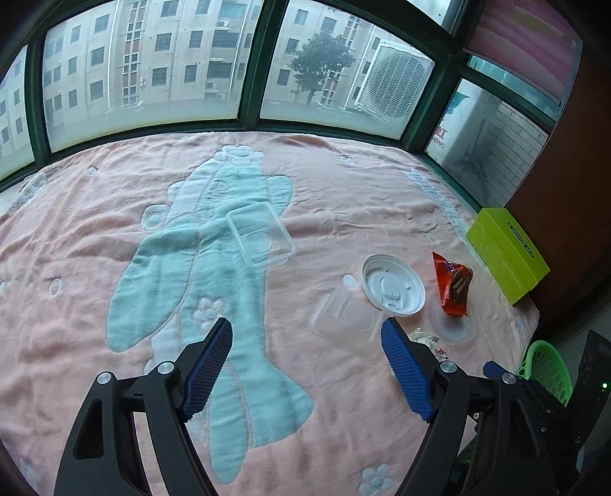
The spot at pixel (370, 70) — depth? 51.6 centimetres.
Need depth of the spot at pixel (384, 393) from the camera. 20.2 centimetres.
I need the actual distance from the spot at pixel (342, 411) to the spot at pixel (136, 171), not the on-screen one. 48.0 centimetres.
Please identify which of the spot at pixel (144, 209) and the spot at pixel (342, 411) is nearest the camera. The spot at pixel (342, 411).
For this image, determine the depth of the spot at pixel (210, 239). 27.5 centimetres.
